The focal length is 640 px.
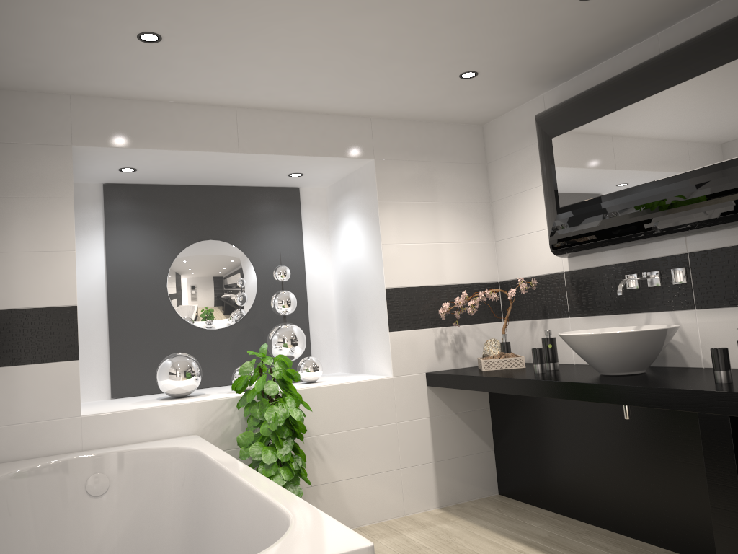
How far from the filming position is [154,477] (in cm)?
310

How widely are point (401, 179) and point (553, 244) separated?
110 cm

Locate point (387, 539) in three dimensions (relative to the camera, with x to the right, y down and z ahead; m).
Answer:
(0.10, 1.56, 3.52)

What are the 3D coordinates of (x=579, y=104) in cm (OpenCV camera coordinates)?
(113, -81, 342)

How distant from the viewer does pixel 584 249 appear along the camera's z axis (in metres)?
3.57

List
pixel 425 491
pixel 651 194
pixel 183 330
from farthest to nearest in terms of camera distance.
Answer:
pixel 183 330, pixel 425 491, pixel 651 194

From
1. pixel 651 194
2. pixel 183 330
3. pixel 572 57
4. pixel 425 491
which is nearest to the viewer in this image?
pixel 651 194

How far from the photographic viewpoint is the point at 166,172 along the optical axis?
4.04 m

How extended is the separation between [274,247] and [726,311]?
2900 millimetres

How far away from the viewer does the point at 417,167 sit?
4.29 metres

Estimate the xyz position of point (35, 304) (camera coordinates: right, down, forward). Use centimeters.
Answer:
(-167, 24, 319)

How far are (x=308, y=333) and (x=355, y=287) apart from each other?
1.74ft

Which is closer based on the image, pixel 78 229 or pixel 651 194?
pixel 651 194

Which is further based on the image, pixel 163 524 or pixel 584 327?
pixel 584 327

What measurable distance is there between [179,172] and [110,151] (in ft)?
2.01

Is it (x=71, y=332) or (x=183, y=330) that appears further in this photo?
(x=183, y=330)

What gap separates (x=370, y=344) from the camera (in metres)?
4.27

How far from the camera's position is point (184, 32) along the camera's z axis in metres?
2.82

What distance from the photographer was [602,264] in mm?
3614

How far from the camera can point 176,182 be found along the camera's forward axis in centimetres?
435

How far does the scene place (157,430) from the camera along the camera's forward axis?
3.36m

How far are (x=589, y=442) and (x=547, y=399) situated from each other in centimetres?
37

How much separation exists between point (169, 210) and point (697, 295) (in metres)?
3.24
